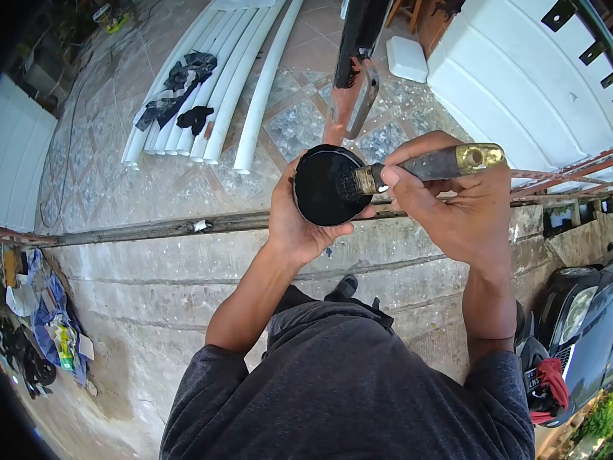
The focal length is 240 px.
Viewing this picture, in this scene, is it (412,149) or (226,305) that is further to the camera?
(226,305)

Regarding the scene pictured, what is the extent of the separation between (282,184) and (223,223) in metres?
1.293

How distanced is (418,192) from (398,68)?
59.18 inches

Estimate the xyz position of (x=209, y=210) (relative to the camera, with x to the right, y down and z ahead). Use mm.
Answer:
(-595, -117, 1362)

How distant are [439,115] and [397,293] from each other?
4.017 feet

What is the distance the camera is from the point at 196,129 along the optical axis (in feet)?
3.583

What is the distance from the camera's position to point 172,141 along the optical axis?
43.31 inches

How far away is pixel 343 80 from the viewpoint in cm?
25.9

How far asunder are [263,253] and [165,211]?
138.5 cm

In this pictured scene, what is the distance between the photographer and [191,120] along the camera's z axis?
108.3 cm

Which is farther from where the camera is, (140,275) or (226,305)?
(140,275)

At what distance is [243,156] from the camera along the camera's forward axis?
112.6 cm

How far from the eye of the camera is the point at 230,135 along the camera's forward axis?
118.4 centimetres

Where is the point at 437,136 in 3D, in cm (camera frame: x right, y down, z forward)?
(8.2, -6.0, 12.5)

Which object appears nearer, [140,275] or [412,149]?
[412,149]

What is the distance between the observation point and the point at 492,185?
0.355 feet

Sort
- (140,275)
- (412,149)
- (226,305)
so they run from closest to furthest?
(412,149) < (226,305) < (140,275)

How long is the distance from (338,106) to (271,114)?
3.517ft

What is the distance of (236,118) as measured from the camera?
4.141ft

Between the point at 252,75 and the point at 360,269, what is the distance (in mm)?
1380

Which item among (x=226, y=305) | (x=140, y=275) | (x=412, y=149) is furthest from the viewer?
(x=140, y=275)

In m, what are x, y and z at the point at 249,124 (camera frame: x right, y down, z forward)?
(-0.304, -0.536, 1.102)

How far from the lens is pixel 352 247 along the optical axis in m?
1.377
